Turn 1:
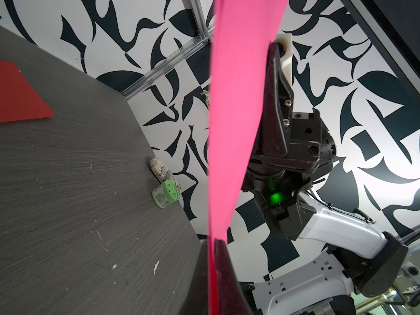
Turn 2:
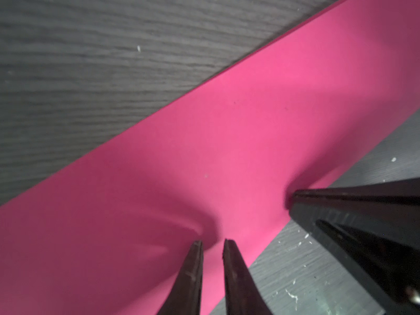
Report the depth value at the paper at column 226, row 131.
Estimated at 8.5 cm.
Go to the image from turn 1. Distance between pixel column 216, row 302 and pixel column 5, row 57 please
It's about 51.4 cm.
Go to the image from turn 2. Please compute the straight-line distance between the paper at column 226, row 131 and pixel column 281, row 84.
approx 3.8 cm
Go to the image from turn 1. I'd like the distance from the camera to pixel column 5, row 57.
32.2 cm.
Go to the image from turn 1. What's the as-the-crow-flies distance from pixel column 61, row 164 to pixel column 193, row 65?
It's about 62.4 cm.
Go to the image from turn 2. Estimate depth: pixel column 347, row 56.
It's about 10.3 cm away.
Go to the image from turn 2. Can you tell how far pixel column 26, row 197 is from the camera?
Looks like 6.1 cm.
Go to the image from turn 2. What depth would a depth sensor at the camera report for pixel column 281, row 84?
It's 9.0 cm away.
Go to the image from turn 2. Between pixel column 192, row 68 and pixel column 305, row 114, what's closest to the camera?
I'd say pixel column 192, row 68.
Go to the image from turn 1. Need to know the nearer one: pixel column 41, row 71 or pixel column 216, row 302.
Pixel column 216, row 302 sits closer.
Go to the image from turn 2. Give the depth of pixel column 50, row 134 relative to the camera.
Its depth is about 6.1 cm.
